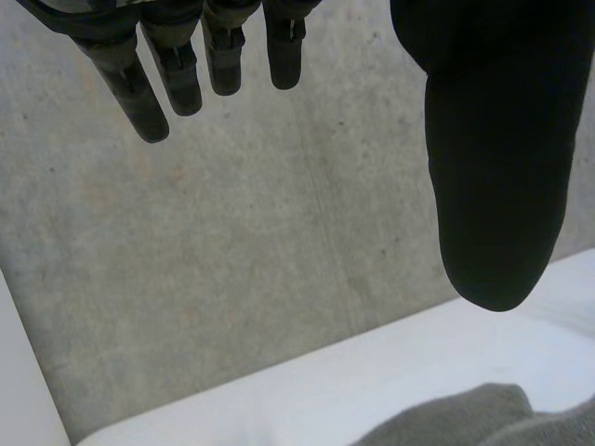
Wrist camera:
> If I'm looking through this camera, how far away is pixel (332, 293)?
0.739 m
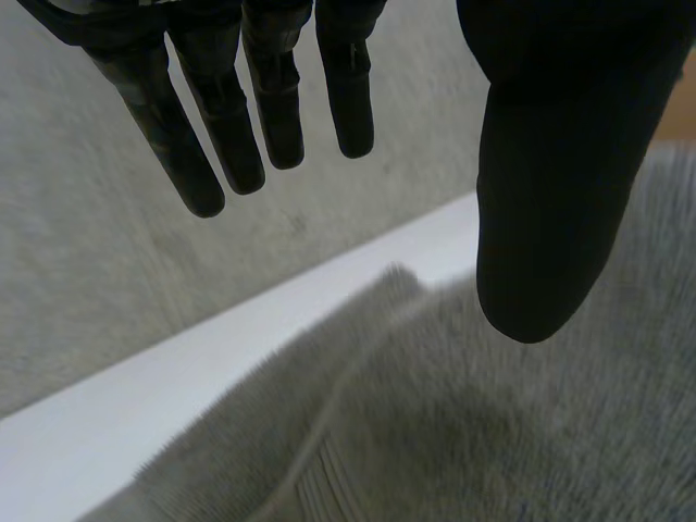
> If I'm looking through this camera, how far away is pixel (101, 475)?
0.316 m
